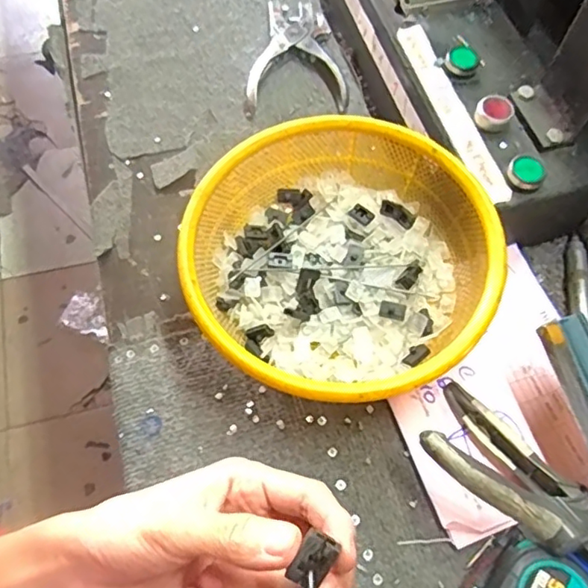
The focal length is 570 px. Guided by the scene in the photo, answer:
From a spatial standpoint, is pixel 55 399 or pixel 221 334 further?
pixel 55 399

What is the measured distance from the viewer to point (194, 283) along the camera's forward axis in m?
0.404

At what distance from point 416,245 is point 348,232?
0.189 feet

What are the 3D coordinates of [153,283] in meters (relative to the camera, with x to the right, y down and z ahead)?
(-0.121, -0.009, 0.487)

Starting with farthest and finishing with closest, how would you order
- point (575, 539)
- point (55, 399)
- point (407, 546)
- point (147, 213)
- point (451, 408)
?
1. point (55, 399)
2. point (147, 213)
3. point (451, 408)
4. point (407, 546)
5. point (575, 539)

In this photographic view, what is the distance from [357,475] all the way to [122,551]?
23.5 cm

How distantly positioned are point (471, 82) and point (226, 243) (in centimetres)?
24.7

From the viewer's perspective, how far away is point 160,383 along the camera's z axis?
44.6 centimetres

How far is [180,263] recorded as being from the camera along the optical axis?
1.336 feet

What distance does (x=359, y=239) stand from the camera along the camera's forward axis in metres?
0.475

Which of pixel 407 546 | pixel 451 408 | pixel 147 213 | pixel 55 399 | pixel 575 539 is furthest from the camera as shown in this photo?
pixel 55 399

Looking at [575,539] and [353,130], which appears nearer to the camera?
[575,539]

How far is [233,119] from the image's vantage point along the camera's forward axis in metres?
0.562

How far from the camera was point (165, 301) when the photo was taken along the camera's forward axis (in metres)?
0.481

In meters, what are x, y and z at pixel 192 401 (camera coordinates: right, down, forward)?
(-0.079, 0.084, 0.441)

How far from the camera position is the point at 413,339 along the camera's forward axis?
441 mm

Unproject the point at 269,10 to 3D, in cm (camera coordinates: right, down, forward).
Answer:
(-2.7, -31.1, 62.1)

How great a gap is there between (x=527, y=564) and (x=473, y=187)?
261mm

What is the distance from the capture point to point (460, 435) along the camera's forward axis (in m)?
0.438

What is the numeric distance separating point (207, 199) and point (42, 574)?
27.8cm

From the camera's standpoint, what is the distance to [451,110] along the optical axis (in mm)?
468

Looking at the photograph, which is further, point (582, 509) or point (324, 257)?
point (324, 257)

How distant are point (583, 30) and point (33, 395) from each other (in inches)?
53.30
